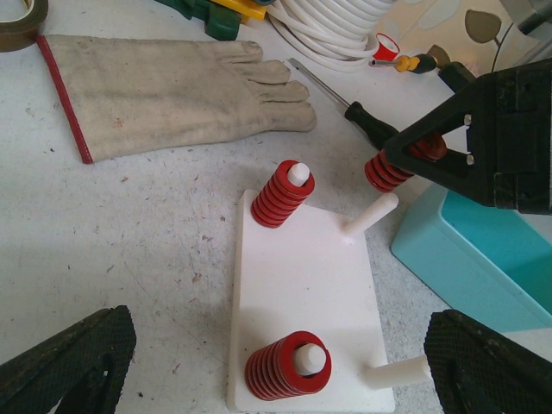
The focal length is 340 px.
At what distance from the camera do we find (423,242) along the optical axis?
0.308 m

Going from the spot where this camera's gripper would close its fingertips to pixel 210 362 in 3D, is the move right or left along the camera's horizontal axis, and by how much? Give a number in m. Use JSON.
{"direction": "left", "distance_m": 0.045}

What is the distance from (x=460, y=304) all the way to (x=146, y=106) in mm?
340

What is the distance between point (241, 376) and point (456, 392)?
14.9 centimetres

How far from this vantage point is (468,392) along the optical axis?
8.0 cm

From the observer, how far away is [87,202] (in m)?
0.227

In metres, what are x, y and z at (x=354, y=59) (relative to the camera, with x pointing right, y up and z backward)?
(0.111, 0.234, -0.514)

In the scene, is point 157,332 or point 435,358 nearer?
point 435,358

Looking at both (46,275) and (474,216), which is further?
(474,216)

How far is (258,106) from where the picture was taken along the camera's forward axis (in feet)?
1.058

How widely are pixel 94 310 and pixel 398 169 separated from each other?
0.210 metres

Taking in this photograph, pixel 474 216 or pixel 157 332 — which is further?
pixel 474 216

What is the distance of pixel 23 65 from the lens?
10.22 inches

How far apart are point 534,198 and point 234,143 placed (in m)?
0.237

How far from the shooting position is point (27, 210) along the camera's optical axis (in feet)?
0.683

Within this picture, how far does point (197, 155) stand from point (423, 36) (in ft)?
2.245

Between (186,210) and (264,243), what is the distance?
6.5cm

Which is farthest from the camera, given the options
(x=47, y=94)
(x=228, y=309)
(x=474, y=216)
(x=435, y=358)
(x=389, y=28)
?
(x=389, y=28)

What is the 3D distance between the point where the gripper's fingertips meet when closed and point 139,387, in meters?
0.137

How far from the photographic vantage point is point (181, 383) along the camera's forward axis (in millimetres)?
196

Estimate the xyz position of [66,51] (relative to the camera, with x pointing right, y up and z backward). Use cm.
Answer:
(-17.2, 12.8, -26.7)

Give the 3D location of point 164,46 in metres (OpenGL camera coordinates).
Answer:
(-0.112, 0.157, -0.317)

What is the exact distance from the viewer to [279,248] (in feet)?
0.871

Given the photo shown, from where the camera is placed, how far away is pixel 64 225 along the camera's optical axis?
0.213 metres

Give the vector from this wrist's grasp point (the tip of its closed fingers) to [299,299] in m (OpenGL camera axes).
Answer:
(0.013, -0.032, -0.152)

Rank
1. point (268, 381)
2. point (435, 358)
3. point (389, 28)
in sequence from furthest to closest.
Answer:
point (389, 28), point (268, 381), point (435, 358)

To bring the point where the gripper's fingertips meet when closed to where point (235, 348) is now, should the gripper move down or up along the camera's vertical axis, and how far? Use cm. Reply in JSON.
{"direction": "down", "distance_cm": 5.2}
